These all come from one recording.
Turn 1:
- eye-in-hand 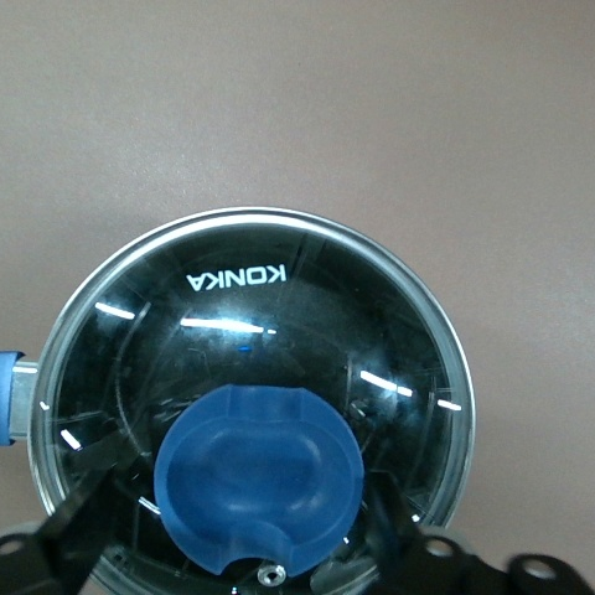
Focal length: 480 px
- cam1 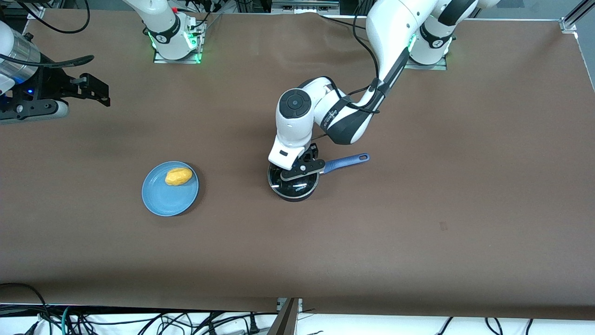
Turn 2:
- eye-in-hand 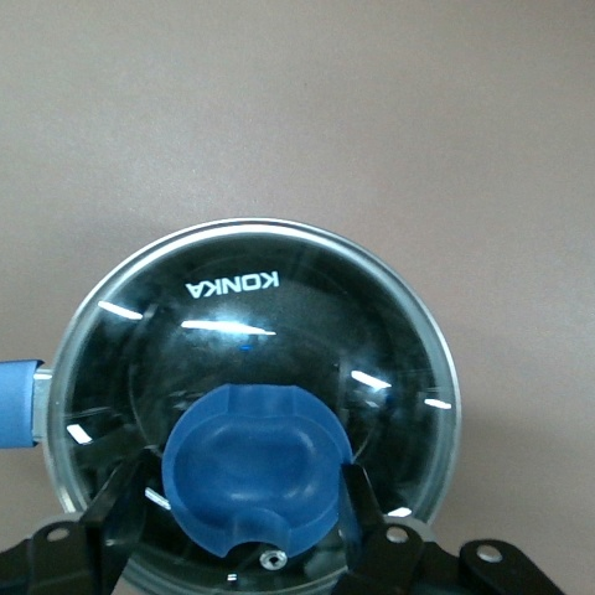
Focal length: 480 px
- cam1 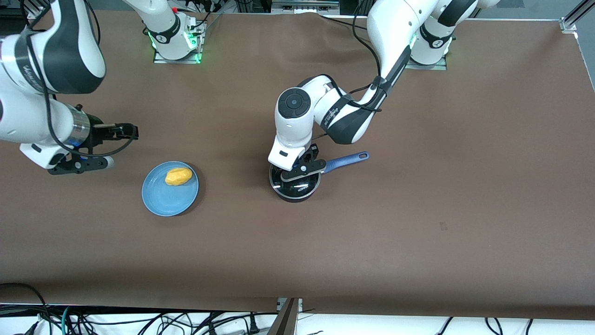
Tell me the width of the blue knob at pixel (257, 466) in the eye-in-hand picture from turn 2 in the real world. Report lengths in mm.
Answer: about 55 millimetres
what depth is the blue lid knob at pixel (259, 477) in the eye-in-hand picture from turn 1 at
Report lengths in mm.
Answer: about 137 millimetres
